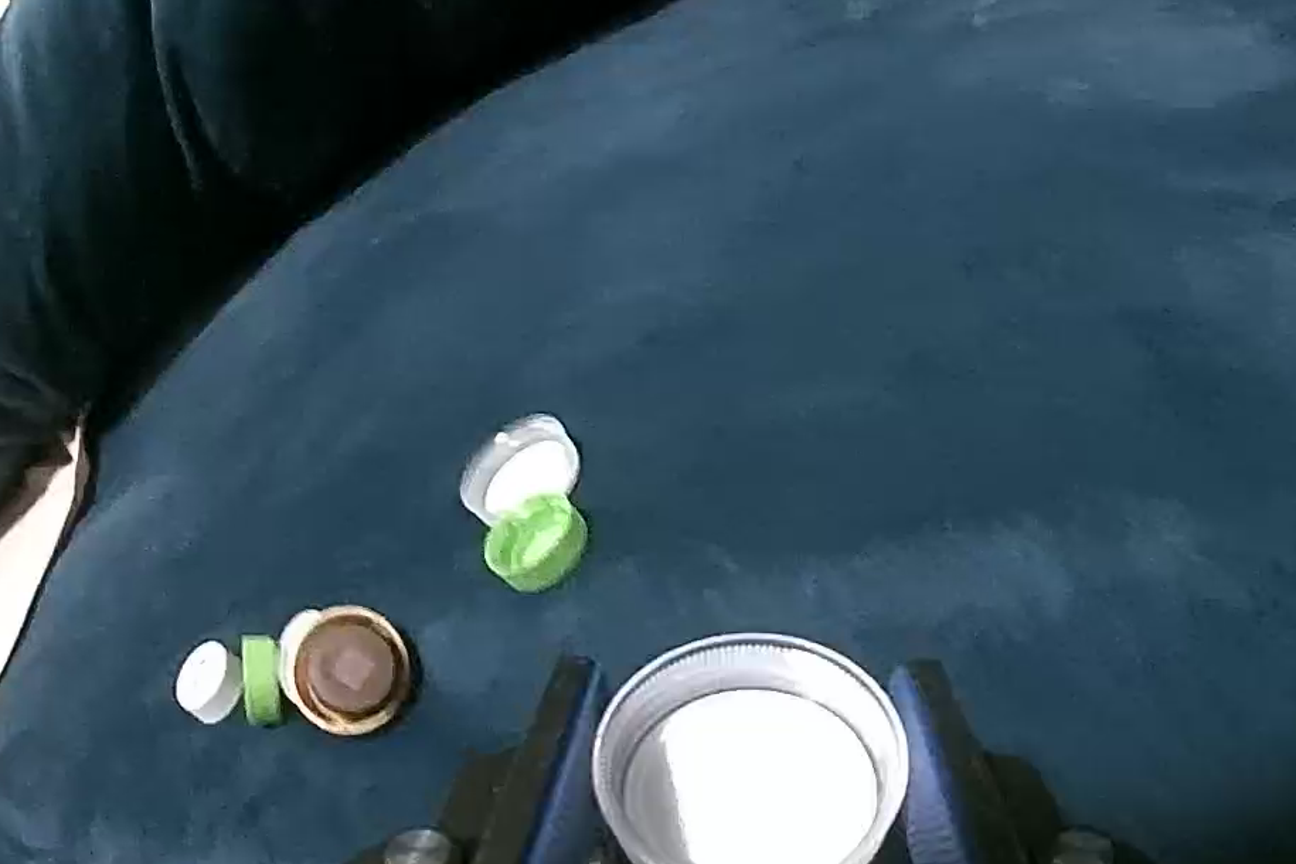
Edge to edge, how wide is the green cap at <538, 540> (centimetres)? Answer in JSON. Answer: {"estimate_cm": 3.0}
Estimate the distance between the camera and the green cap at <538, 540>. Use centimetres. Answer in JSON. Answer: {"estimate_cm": 24.7}
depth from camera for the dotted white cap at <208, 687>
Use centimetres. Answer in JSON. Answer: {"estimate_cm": 28.0}
